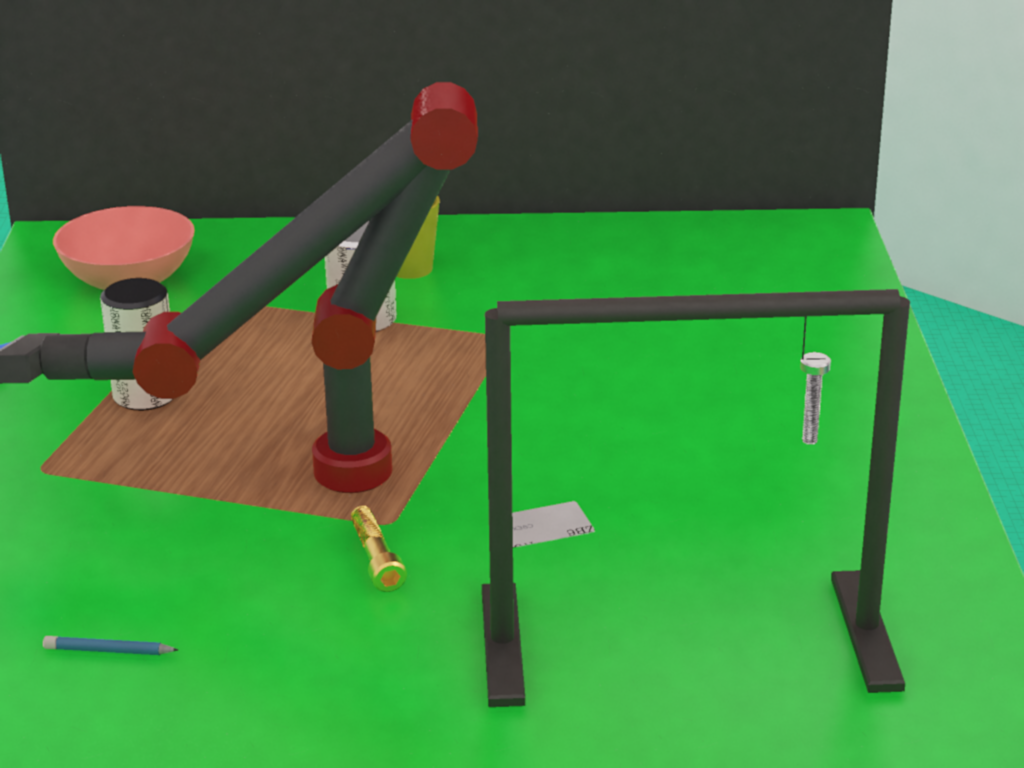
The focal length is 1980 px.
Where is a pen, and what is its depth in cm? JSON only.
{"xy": [106, 645], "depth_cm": 165.6}
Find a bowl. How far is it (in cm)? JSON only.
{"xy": [124, 244], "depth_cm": 232.3}
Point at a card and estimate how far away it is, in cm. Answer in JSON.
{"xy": [549, 524], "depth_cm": 182.4}
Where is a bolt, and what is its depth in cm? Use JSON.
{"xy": [813, 393], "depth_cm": 154.9}
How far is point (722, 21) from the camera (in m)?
2.34
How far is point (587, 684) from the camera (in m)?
1.62
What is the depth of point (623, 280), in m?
2.27
